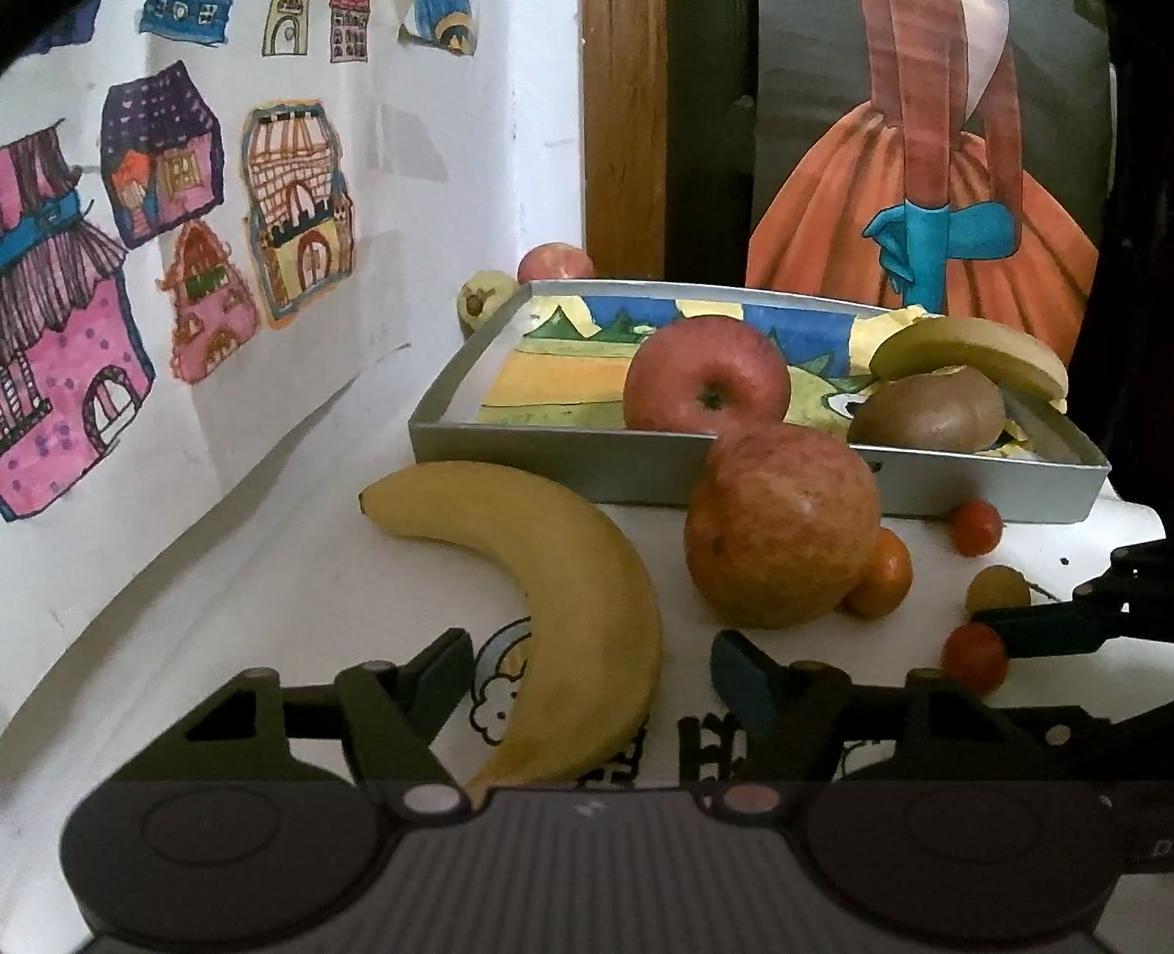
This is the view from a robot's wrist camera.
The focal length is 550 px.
**Question:** Someone told to hand over the left one of the large mottled red-orange apple seen at 784,505 and the banana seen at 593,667, as seen in this photo, gives the large mottled red-orange apple seen at 784,505. Was that wrong?
**Answer:** yes

**Question:** A scan reads the image's pixels row by row starting from the bottom. Which does it reach first, the banana or the red apple seen at 706,372?
**Answer:** the banana

**Question:** If you cropped rows off the top of the photo one at a time, which of the large mottled red-orange apple seen at 784,505 or the banana would disappear first?
**Answer:** the large mottled red-orange apple

**Question:** To touch the large mottled red-orange apple seen at 784,505 and then the banana, should the gripper travel to the right or left?
**Answer:** left

